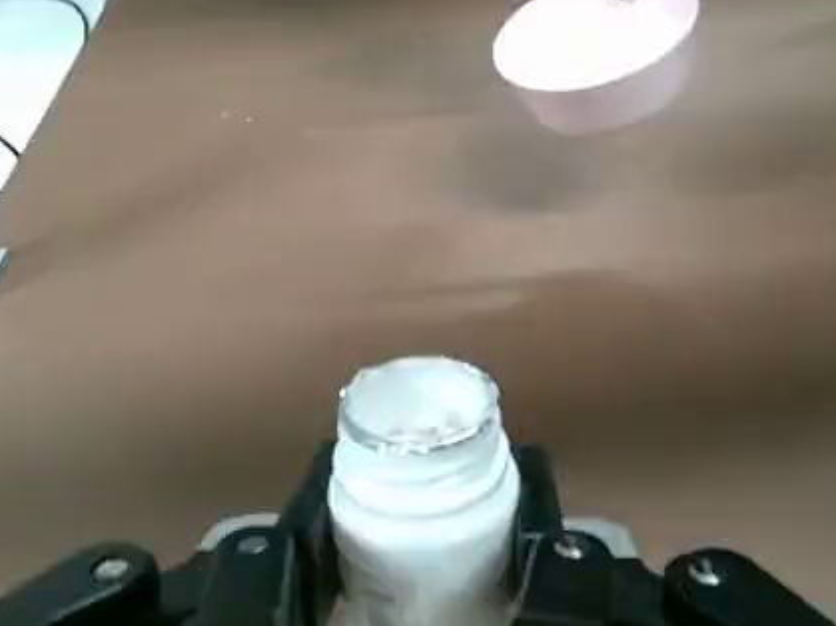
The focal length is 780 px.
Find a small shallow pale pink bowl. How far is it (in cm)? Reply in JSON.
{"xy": [595, 60], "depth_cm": 42.2}
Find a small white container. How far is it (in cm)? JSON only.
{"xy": [425, 487], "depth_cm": 12.0}
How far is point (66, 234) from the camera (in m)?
0.585
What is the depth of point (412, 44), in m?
0.745
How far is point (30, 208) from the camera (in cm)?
61.1
